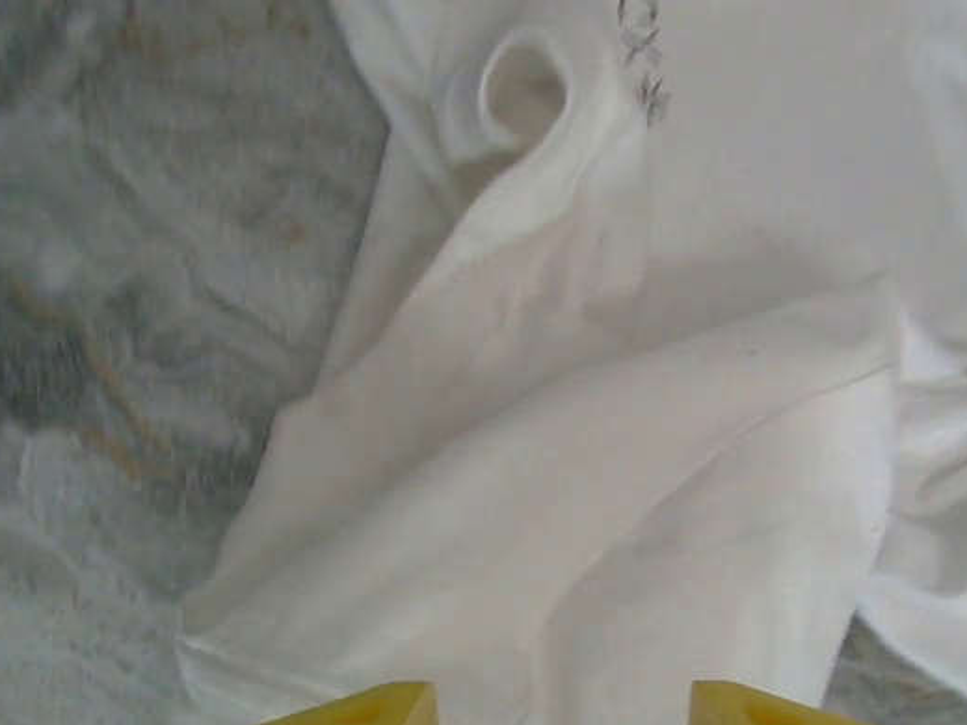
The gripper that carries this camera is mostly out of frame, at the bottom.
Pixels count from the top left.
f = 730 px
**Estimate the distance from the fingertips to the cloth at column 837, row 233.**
261mm.

